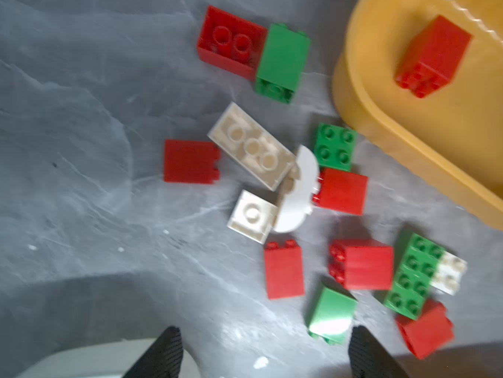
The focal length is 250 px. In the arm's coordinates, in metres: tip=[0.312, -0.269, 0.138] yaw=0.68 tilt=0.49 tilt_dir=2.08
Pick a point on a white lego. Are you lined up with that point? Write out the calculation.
White lego: at (239, 135)
Spot straight below the gripper: (255, 262)
Error right in the image ≈ -0.013 m
Error up in the image ≈ 0.098 m
Image right, in the arm's axes = (cos(yaw), sin(yaw)) = (cos(0.68), sin(0.68)) = (0.778, 0.629)
Image up, in the arm's axes = (-sin(yaw), cos(yaw)) = (-0.629, 0.778)
Move = error right · image right + error up · image up = -0.013 · (0.778, 0.629) + 0.098 · (-0.629, 0.778) = (-0.072, 0.068) m
New position = tip + move = (0.312, -0.269) + (-0.072, 0.068) = (0.240, -0.201) m
Distance to move = √((-0.072)² + 0.068²) = 0.099 m
Lined up (within 0.02 m)? 0.099 ≥ 0.02, so no
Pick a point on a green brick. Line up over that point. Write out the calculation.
Green brick: at (283, 58)
Spot straight below the gripper: (255, 262)
Error right in the image ≈ 0.020 m
Error up in the image ≈ 0.150 m
Image right, in the arm's axes = (cos(yaw), sin(yaw)) = (cos(0.68), sin(0.68)) = (0.778, 0.629)
Image up, in the arm's axes = (-sin(yaw), cos(yaw)) = (-0.629, 0.778)
Move = error right · image right + error up · image up = 0.020 · (0.778, 0.629) + 0.150 · (-0.629, 0.778) = (-0.079, 0.129) m
New position = tip + move = (0.312, -0.269) + (-0.079, 0.129) = (0.233, -0.140) m
Distance to move = √((-0.079)² + 0.129²) = 0.151 m
Already lined up (within 0.02 m)? 0.151 ≥ 0.02, so no
